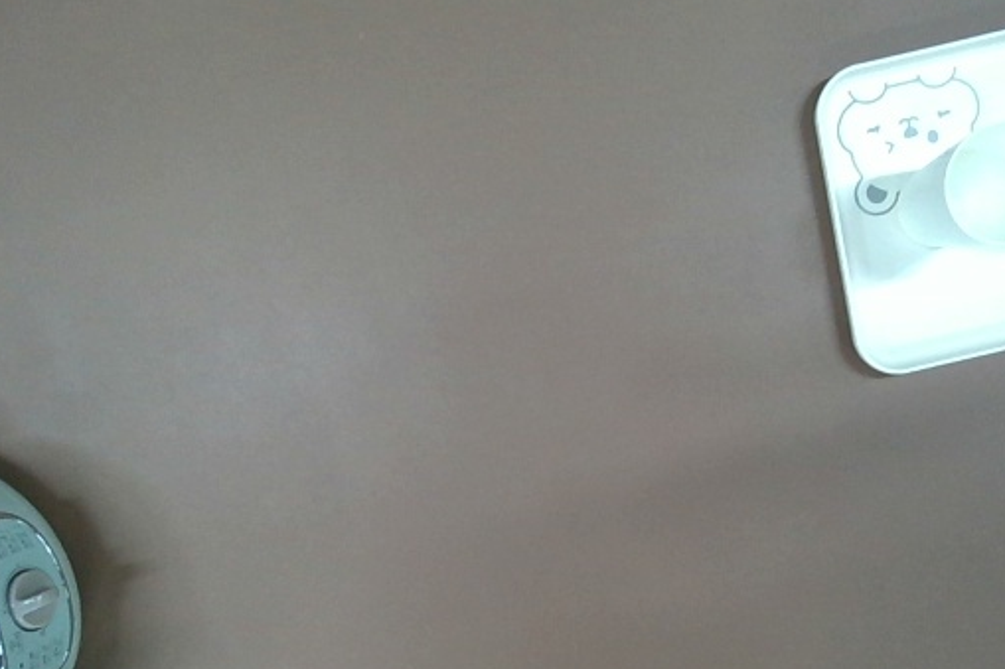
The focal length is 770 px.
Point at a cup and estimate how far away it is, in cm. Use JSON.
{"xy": [996, 190], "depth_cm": 48.6}
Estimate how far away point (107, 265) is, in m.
0.560
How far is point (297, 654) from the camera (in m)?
0.597
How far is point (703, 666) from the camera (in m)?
0.599
